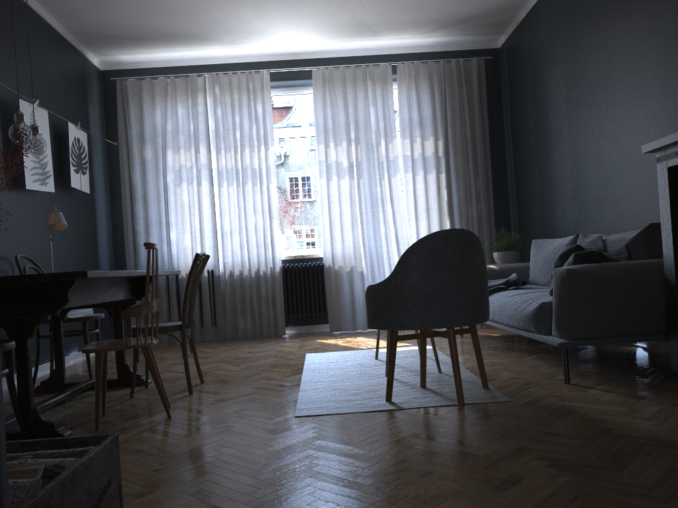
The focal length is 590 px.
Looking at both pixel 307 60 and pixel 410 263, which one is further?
pixel 307 60

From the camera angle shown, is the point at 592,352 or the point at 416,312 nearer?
the point at 416,312

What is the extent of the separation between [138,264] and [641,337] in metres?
4.81

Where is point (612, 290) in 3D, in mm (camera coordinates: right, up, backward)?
(1348, -132, -2898)

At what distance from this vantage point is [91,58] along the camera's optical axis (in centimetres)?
597

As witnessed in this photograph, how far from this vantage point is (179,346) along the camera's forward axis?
5784 millimetres

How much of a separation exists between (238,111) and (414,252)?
4018mm

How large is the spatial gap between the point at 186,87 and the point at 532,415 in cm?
504

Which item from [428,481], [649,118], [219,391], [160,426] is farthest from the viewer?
[649,118]

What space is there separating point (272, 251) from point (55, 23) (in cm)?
283

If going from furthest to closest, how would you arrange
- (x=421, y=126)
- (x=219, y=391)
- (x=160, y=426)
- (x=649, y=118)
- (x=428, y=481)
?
(x=421, y=126)
(x=649, y=118)
(x=219, y=391)
(x=160, y=426)
(x=428, y=481)

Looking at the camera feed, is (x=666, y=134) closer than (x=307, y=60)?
Yes

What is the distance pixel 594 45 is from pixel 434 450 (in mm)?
3502

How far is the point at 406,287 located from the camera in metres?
2.72

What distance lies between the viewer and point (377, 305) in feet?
9.25

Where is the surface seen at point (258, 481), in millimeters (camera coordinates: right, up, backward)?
(-257, -698, -1879)

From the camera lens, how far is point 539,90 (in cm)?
535

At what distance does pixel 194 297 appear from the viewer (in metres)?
3.61

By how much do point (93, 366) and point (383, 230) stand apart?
3049mm

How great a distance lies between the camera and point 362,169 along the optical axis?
6.13 m

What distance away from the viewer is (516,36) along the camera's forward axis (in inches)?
230

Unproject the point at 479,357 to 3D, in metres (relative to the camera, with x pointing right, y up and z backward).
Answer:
(0.71, -0.48, -2.98)

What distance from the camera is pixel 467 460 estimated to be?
1940 millimetres
